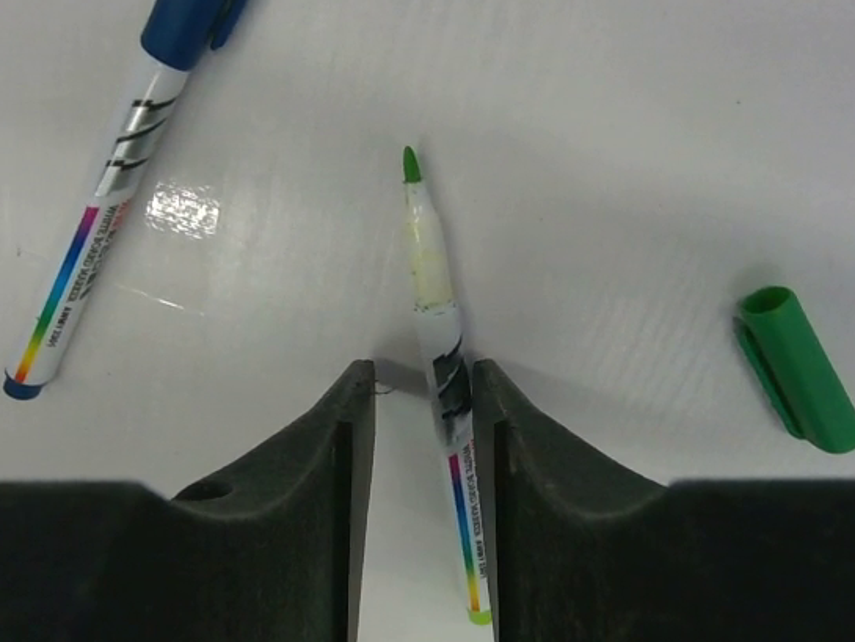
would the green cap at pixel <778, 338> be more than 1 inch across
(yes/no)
No.
